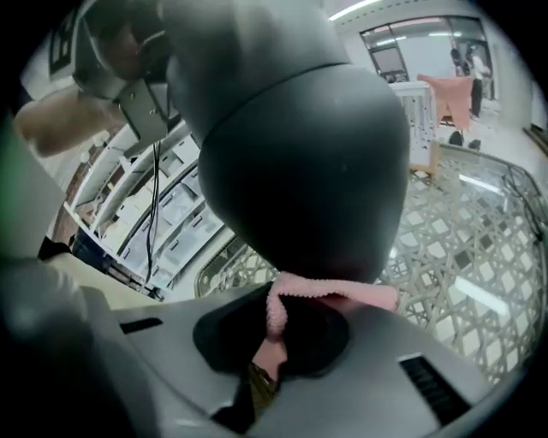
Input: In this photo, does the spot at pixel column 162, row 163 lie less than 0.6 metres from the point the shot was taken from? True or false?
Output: False
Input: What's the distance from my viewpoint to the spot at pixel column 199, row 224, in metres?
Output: 1.490 metres
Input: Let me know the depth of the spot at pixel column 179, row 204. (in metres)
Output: 1.276 metres
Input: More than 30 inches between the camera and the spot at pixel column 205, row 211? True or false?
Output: True
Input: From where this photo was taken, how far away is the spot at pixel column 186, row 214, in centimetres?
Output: 136.0 centimetres
